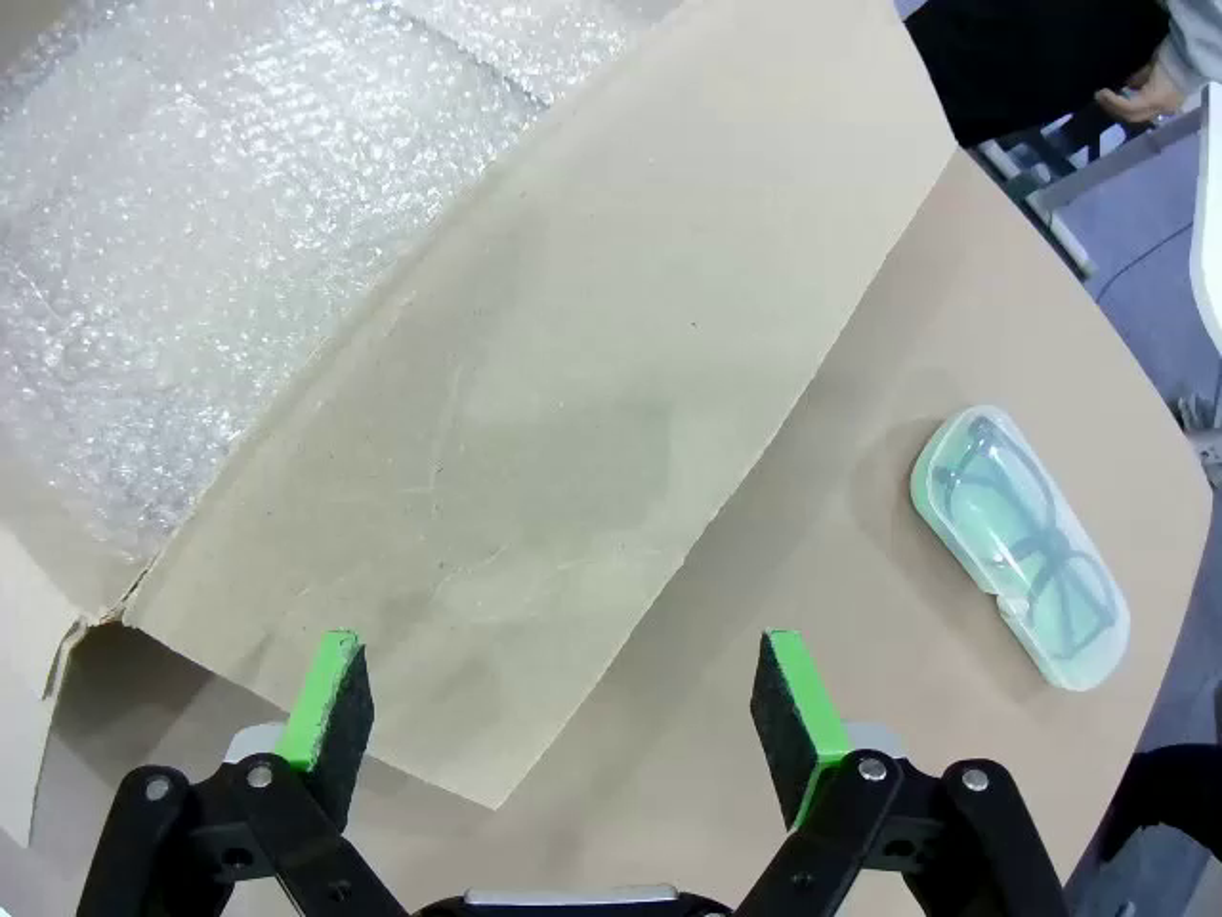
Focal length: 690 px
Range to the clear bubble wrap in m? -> 0.218 m.
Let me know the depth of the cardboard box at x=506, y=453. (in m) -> 0.172 m.
